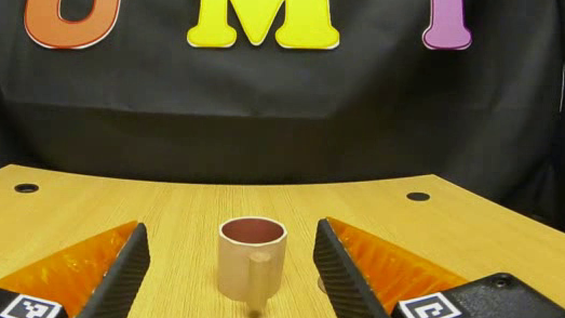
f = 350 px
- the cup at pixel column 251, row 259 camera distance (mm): 311
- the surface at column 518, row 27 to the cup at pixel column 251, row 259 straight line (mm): 860
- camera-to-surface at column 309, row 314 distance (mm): 346
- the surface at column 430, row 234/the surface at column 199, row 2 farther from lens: surface at column 199, row 2
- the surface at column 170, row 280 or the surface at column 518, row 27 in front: surface at column 170, row 280
